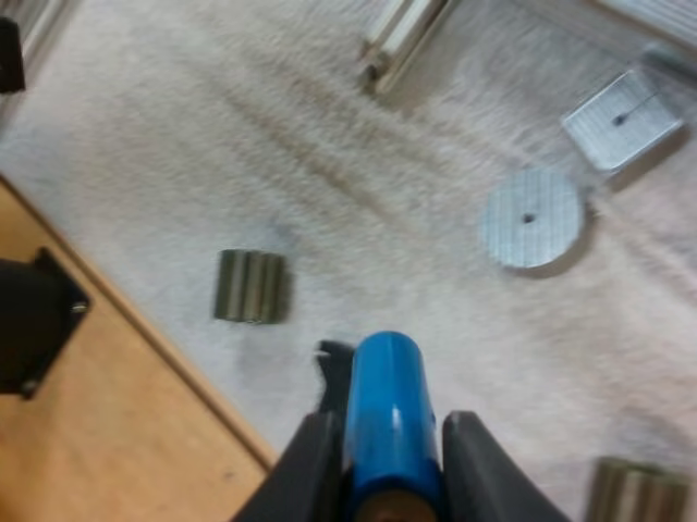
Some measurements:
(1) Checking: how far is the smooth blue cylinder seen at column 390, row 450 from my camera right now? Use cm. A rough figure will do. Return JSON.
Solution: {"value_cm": 10}
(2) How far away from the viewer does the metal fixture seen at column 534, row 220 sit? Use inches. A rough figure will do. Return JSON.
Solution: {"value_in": 12}
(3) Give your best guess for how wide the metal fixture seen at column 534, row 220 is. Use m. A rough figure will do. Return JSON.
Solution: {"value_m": 0.05}
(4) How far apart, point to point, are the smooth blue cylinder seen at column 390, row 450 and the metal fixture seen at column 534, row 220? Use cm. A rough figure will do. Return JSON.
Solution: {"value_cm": 24}
